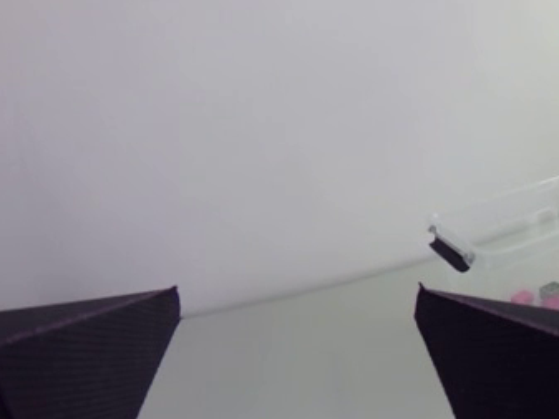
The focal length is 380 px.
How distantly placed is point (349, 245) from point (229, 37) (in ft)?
1.637

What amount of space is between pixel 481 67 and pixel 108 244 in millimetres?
923

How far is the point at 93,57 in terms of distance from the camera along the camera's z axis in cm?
71.9

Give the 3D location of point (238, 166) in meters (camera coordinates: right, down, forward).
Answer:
(-0.084, -0.087, 0.755)

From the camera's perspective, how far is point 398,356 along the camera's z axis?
473 millimetres

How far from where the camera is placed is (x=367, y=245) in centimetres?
77.4

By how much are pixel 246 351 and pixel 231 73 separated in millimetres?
528

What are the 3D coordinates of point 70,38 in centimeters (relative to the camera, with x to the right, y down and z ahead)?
(-49.1, -39.1, 71.2)

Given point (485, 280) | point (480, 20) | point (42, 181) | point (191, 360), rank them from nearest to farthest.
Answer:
point (485, 280) < point (191, 360) < point (480, 20) < point (42, 181)

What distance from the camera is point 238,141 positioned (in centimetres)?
74.5

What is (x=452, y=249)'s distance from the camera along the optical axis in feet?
1.215

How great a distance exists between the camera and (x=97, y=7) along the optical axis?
2.280ft

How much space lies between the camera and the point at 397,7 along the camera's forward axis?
0.672 m

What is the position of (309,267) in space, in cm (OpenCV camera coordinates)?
(6.3, 12.3, 79.0)

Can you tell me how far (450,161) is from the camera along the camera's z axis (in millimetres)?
730

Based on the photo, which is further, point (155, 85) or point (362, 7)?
point (155, 85)

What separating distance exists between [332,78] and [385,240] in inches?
13.94

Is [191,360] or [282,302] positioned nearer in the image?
[191,360]

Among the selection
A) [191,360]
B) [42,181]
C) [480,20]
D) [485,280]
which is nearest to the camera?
[485,280]

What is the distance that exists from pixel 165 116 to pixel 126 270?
1.182ft

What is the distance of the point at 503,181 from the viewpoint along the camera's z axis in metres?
0.732

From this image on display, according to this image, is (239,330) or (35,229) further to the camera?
(35,229)

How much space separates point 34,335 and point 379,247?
2.527 feet
